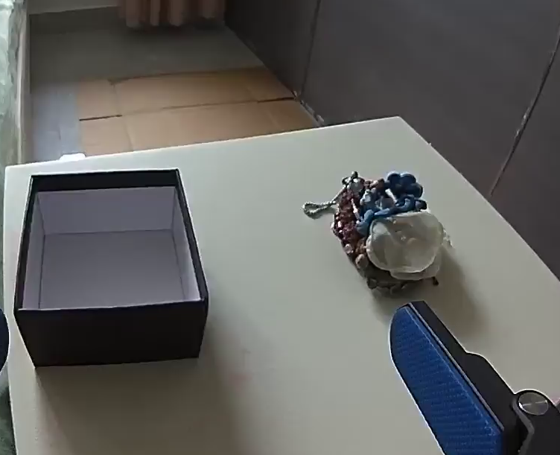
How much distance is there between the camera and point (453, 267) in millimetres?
369

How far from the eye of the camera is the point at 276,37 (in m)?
1.461

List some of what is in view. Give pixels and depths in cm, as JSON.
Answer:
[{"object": "open black box", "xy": [112, 266], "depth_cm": 30.4}, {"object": "white table", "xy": [267, 434], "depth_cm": 24.6}, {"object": "floor", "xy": [144, 48], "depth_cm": 154.6}]

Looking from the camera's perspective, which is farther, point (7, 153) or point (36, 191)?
point (7, 153)

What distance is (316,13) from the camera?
4.005ft

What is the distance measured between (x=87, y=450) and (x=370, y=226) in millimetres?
240

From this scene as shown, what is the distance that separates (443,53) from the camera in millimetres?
856

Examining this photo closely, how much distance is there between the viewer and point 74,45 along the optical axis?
1488 mm

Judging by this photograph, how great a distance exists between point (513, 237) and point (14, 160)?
0.550 metres

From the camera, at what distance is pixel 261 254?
34.6 cm

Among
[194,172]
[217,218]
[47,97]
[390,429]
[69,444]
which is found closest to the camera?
[69,444]

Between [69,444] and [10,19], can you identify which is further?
[10,19]

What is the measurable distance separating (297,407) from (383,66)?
94.0cm

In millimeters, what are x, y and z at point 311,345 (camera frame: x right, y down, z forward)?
(22, 78, 297)

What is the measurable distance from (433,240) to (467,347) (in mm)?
85

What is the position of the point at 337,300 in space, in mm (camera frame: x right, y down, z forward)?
(42, 53, 328)

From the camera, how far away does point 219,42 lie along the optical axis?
1.664 metres

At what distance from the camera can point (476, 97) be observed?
80.9 cm
